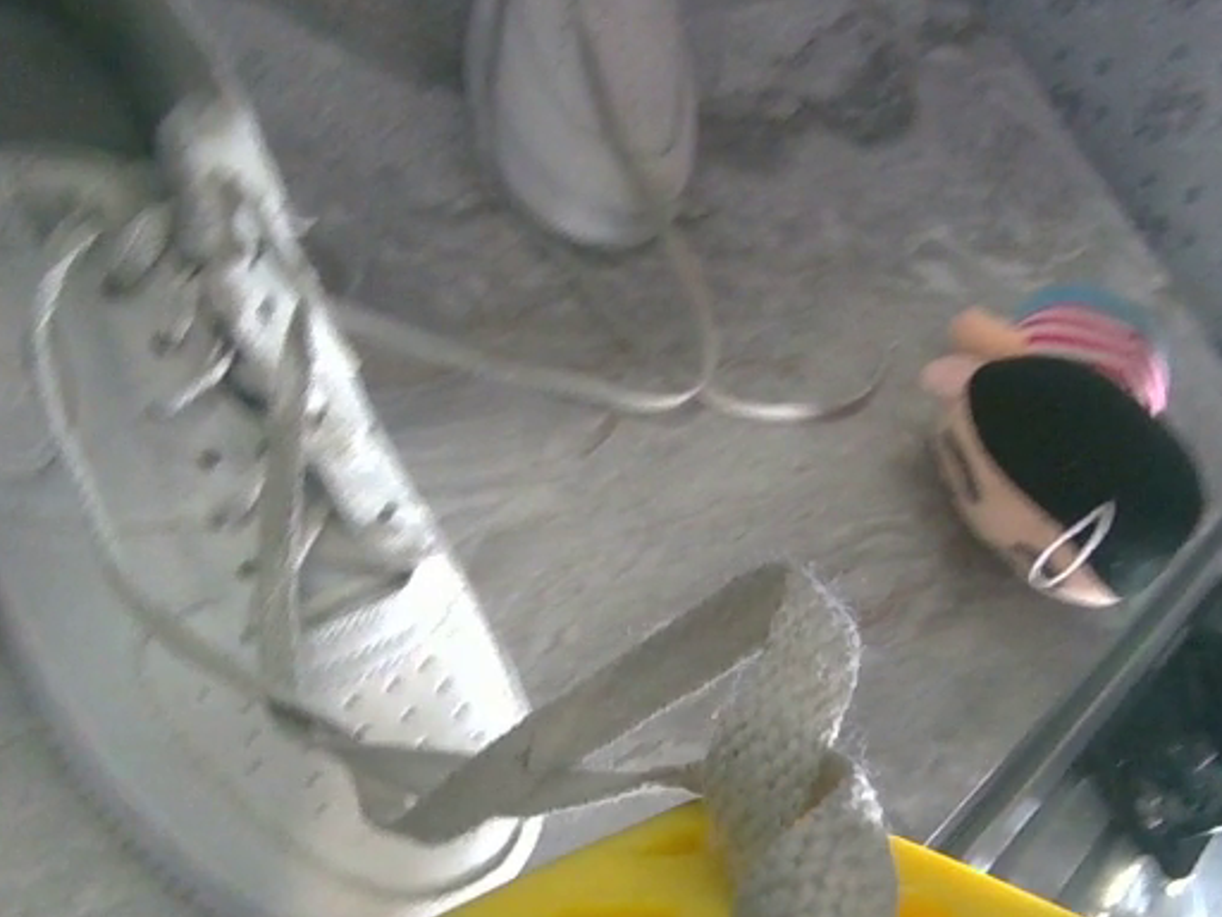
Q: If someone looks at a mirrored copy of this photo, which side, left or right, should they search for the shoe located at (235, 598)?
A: Right
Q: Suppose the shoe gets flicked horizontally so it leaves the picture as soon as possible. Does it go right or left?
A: Left
